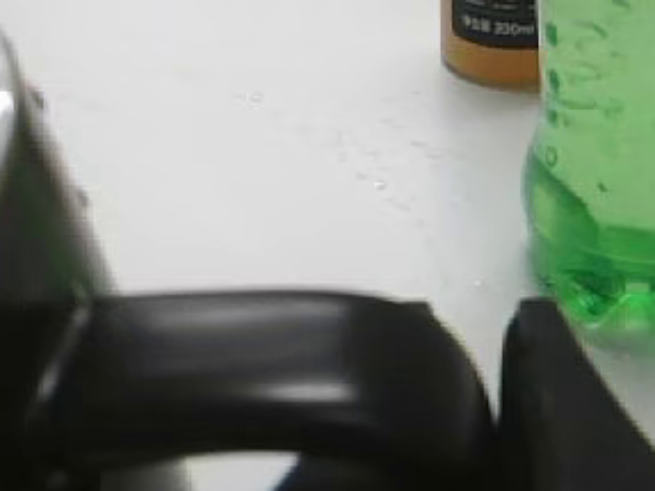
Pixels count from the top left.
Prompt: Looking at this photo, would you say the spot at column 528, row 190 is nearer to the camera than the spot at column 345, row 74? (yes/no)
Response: yes

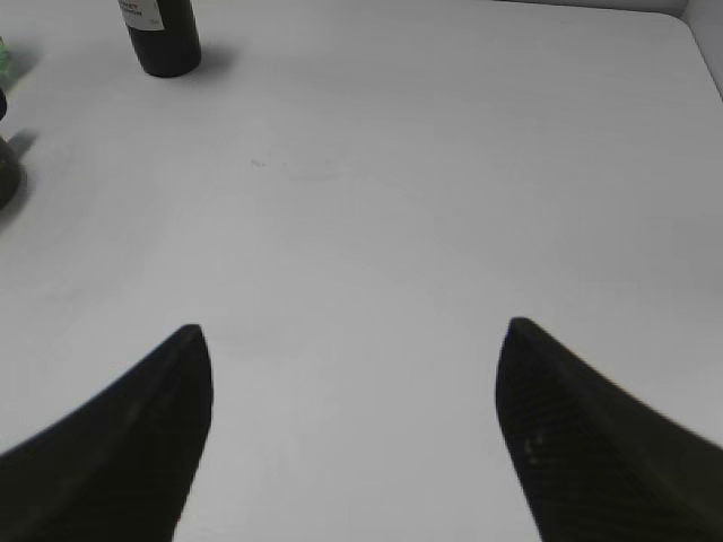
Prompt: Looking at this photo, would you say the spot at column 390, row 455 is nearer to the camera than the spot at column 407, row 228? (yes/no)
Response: yes

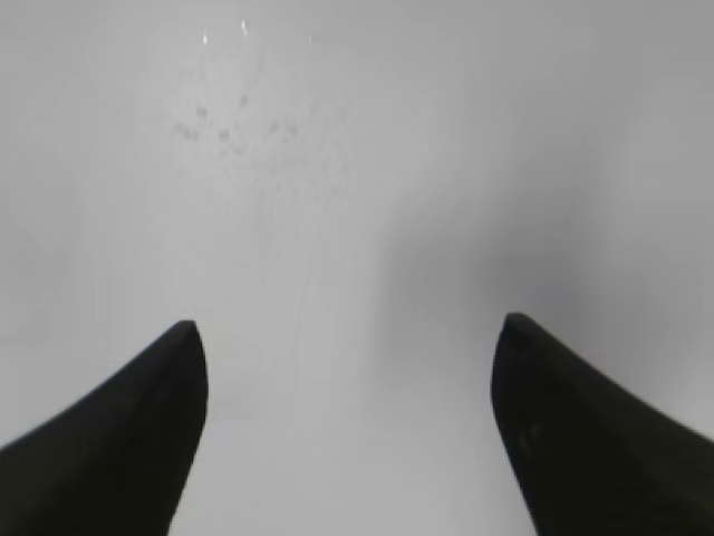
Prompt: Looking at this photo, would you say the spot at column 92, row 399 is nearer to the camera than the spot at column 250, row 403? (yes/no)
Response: yes

